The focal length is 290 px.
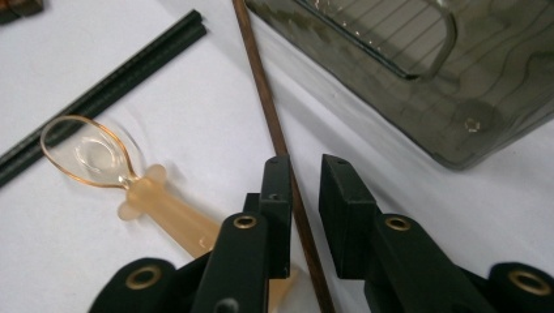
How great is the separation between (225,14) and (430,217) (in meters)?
0.15

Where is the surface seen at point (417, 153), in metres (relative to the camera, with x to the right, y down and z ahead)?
(0.063, -0.002, 0.126)

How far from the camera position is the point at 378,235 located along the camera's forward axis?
0.06 meters

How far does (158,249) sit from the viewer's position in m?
0.12

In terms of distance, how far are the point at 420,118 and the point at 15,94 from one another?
8.43 inches

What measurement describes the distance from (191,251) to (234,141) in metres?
0.05

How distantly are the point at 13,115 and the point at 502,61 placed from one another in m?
0.22

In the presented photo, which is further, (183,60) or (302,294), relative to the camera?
(183,60)

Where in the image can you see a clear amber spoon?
(123,179)

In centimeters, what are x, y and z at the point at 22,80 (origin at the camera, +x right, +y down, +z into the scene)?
(-14.9, -4.5, 16.6)

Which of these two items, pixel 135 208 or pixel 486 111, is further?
pixel 135 208

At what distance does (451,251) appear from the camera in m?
0.11

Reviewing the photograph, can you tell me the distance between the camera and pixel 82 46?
172mm

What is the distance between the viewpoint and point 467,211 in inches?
4.52

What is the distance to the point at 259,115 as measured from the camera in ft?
0.47

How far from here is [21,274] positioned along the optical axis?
4.71 inches

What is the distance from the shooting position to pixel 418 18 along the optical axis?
13.1 centimetres

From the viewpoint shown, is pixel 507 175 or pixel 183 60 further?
pixel 183 60

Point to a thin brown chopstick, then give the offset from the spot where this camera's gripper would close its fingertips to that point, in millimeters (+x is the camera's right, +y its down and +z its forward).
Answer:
(264,98), offset (-15, -36, 31)
